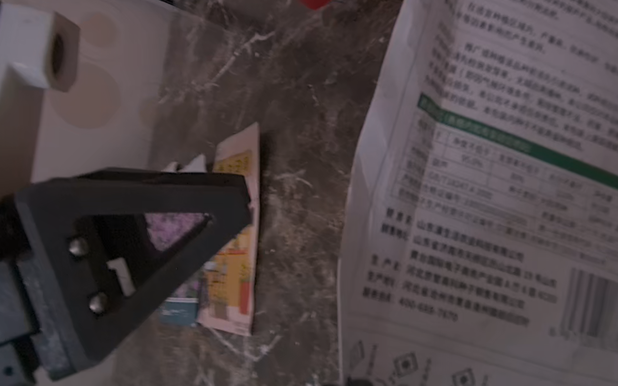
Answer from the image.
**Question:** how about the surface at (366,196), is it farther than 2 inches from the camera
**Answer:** Yep

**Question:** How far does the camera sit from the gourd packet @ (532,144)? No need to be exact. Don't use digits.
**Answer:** Five inches

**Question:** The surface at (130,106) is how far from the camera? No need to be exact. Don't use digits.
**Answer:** Thirty-one inches

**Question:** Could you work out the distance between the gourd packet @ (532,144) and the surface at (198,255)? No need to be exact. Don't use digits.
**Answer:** Five inches

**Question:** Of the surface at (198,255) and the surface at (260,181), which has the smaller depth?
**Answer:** The surface at (198,255)

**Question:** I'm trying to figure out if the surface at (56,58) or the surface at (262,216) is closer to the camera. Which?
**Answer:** The surface at (56,58)

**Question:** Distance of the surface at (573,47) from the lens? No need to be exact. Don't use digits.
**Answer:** Five inches

